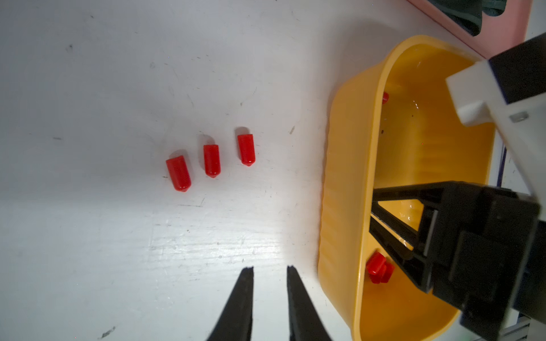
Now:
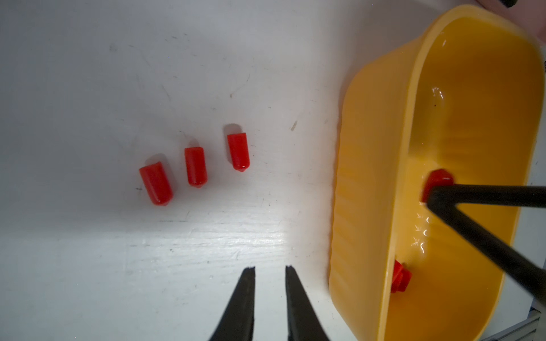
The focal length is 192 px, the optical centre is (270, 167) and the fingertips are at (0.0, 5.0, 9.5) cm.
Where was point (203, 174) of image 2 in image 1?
[217, 167]
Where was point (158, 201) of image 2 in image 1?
[179, 188]
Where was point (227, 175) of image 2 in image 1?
[236, 168]
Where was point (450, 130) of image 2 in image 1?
[425, 138]
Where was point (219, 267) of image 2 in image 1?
[227, 248]
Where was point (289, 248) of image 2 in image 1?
[287, 236]
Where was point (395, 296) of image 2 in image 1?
[378, 287]
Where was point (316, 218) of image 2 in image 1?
[310, 210]
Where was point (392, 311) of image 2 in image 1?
[375, 299]
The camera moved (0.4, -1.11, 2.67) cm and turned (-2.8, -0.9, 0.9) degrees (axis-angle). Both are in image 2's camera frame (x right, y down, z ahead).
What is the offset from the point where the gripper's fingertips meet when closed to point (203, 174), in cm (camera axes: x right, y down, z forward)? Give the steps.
Match in image 1: (217, 167)
Lens distortion: small
Without the rotation = (217, 167) rotated by (2.8, 0.9, -0.9) degrees = (220, 158)
Disparity in x = 220 − 203 = 17 px
Pixels from centre = 220 − 270 = -50 px
Depth = (focal length × move right − pixels from centre × move ahead) ÷ disparity = (192 × 0.4 − (-50) × 2.67) ÷ 17 = (76.8 − (-133.5)) ÷ 17 = 210.3 ÷ 17 = 12.4 cm
Right of the camera = (x − centre x) × depth ÷ focal length = (203 − 270) × 12.4 ÷ 192 = -4.3 cm
Down from the camera = (y − centre y) × depth ÷ focal length = (174 − 167) × 12.4 ÷ 192 = 0.5 cm
Offset = (right, down, depth) − fingertips = (-4.3, 0.5, 12.4) − (0.0, 5.0, 9.5) = (-4.3, -4.5, 2.9) cm
Between the fingers? no
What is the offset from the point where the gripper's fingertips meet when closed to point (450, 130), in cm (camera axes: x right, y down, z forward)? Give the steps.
Match in image 1: (425, 138)
Lens distortion: small
Without the rotation = (425, 138) rotated by (2.8, 0.9, -0.9) degrees = (431, 125)
Disparity in x = 431 − 450 = -19 px
Pixels from centre = 431 − 270 = 161 px
Depth = (focal length × move right − pixels from centre × move ahead) ÷ disparity = (192 × 0.4 − 161 × 2.67) ÷ (-19) = (76.8 − 429.87) ÷ (-19) = -353.07 ÷ (-19) = 18.6 cm
Right of the camera ≈ 17.5 cm
Down from the camera ≈ -3.3 cm
Offset = (right, down, depth) − fingertips = (17.5, -3.3, 18.6) − (0.0, 5.0, 9.5) = (17.5, -8.3, 9.1) cm
Between the fingers? no
